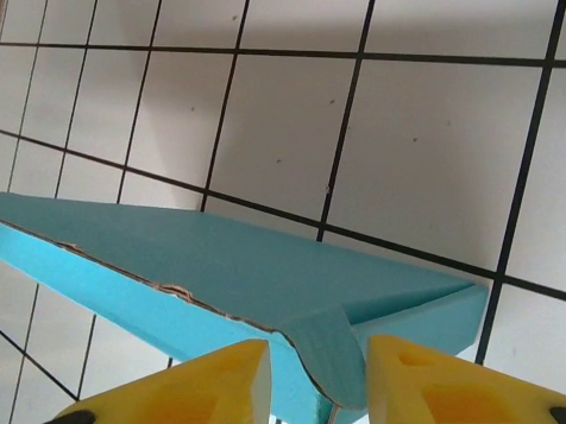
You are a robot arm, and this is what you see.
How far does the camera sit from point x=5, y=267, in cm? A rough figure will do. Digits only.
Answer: 51
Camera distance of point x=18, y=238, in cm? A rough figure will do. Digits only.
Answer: 20
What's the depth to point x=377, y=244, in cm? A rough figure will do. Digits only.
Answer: 25
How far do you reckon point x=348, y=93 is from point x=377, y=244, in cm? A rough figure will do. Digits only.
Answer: 9
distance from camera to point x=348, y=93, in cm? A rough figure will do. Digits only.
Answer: 27
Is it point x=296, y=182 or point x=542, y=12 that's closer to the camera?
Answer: point x=542, y=12
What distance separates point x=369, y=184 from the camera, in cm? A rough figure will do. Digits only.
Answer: 26
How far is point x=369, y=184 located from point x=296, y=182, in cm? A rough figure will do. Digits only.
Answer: 5
